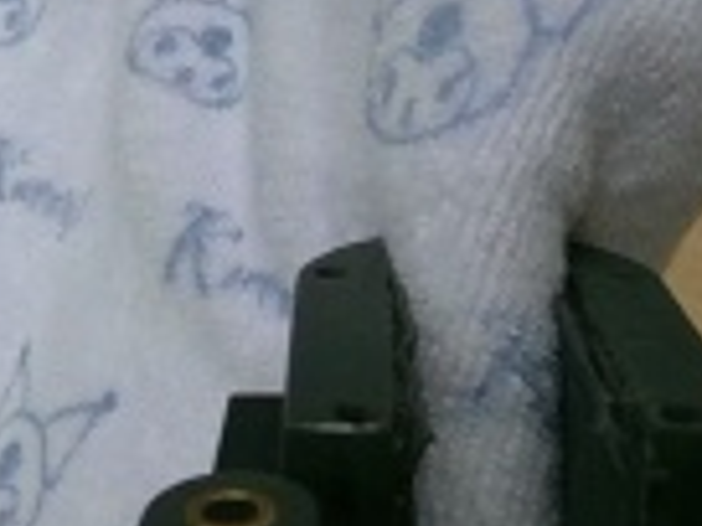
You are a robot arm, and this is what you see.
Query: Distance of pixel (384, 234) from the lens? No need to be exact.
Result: approx. 10cm
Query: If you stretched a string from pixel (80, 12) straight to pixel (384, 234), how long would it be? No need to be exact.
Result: approx. 8cm
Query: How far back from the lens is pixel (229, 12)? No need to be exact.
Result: approx. 14cm
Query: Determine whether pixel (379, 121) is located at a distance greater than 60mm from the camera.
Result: yes
